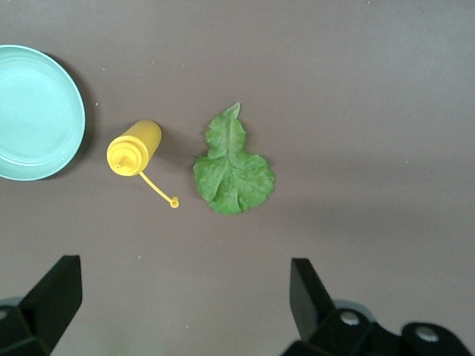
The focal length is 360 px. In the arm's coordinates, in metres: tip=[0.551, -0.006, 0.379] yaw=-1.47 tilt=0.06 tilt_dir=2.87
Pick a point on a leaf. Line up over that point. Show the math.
Leaf: pixel (232, 167)
Going straight down, the gripper lands at: (208, 133)
Error right in the image ≈ 0.036 m
Error up in the image ≈ -0.051 m
Image right, in the arm's axes = (cos(yaw), sin(yaw)) = (cos(-1.47), sin(-1.47)) = (0.101, -0.995)
Image up, in the arm's axes = (-sin(yaw), cos(yaw)) = (0.995, 0.101)
Move = error right × image right + error up × image up = 0.036 × (0.101, -0.995) + (-0.051) × (0.995, 0.101) = (-0.047, -0.041) m
Goal = tip + move = (0.551, -0.006) + (-0.047, -0.041) = (0.504, -0.047) m
Distance to move = √((-0.047)² + (-0.041)²) = 0.062 m
Lined up before moving (within 0.02 m)? 0.062 ≥ 0.02, so no
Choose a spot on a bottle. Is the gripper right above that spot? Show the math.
Bottle: pixel (135, 148)
Going straight down, the gripper lands at: (208, 133)
Error right in the image ≈ -0.078 m
Error up in the image ≈ 0.007 m, ignoring height (the point only appears below the landing spot because of the viewpoint)
Image right, in the arm's axes = (cos(yaw), sin(yaw)) = (cos(-1.47), sin(-1.47)) = (0.101, -0.995)
Image up, in the arm's axes = (-sin(yaw), cos(yaw)) = (0.995, 0.101)
Move = error right × image right + error up × image up = -0.078 × (0.101, -0.995) + 0.007 × (0.995, 0.101) = (-0.001, 0.078) m
Goal = tip + move = (0.551, -0.006) + (-0.001, 0.078) = (0.550, 0.072) m
Distance to move = √((-0.001)² + 0.078²) = 0.078 m
Lined up (within 0.02 m)? 0.078 ≥ 0.02, so no
